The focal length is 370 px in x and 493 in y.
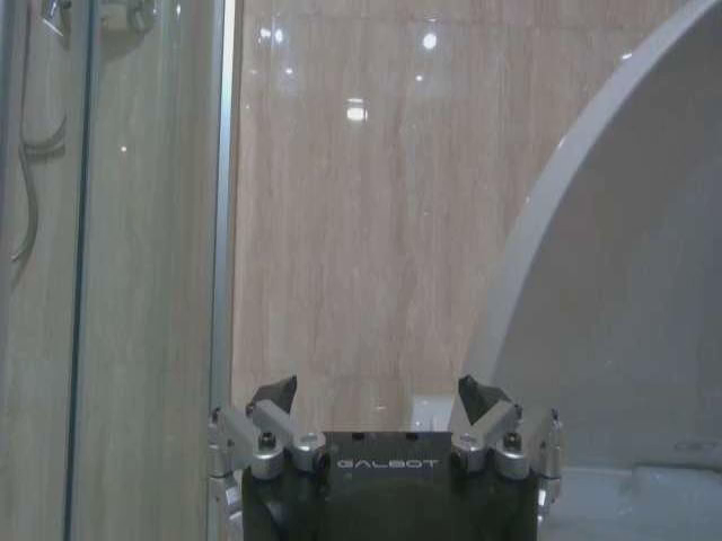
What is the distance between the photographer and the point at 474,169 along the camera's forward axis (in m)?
0.79

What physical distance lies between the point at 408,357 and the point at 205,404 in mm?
392

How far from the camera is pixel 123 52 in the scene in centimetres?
73.5

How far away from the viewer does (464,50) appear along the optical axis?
794 millimetres

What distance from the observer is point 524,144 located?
2.591ft

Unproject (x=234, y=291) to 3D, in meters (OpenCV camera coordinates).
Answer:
(-0.260, 0.014, 0.745)

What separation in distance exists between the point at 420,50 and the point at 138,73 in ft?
1.90

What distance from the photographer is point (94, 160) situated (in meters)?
0.74

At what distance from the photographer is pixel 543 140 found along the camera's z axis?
790 millimetres

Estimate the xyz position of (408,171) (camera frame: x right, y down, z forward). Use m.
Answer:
(0.097, -0.175, 0.781)

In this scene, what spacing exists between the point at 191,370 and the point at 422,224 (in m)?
0.50

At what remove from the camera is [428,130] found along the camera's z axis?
2.579ft

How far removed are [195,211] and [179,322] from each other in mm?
163

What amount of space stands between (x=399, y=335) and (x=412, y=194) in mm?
224

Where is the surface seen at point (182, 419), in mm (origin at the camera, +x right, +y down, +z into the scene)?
(-326, 186, 665)

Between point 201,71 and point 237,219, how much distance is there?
233 mm

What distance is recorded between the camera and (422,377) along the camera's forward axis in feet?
2.47

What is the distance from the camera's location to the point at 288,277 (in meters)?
0.75
